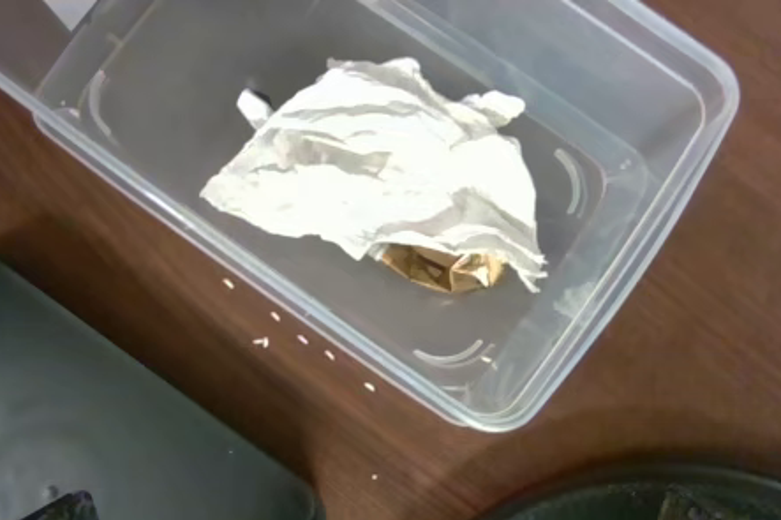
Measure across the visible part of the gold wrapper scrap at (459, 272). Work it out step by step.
Physical size: about 6.3 cm
Edges: (382, 263), (501, 278)
Apparent size = sqrt((501 - 382)^2 + (278 - 263)^2) = 120 px
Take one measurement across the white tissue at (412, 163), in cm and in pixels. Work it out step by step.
Physical size: about 14.8 cm
Edges: (255, 135), (532, 185)
Apparent size = sqrt((532 - 255)^2 + (185 - 135)^2) = 281 px
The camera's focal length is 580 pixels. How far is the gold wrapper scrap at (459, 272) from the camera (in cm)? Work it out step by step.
Distance from the camera = focal length * physical size / apparent size = 580 * 6.3 / 120 = 30.4 cm
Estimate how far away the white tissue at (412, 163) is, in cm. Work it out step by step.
Distance from the camera = focal length * physical size / apparent size = 580 * 14.8 / 281 = 30.5 cm
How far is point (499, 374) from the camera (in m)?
0.32
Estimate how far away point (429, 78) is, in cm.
34.5
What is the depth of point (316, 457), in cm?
31.8
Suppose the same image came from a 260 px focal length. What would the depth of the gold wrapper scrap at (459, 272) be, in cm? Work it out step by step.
Distance from the camera = focal length * physical size / apparent size = 260 * 6.3 / 120 = 13.7 cm
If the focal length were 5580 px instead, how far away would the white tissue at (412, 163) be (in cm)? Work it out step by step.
Distance from the camera = focal length * physical size / apparent size = 5580 * 14.8 / 281 = 293.9 cm
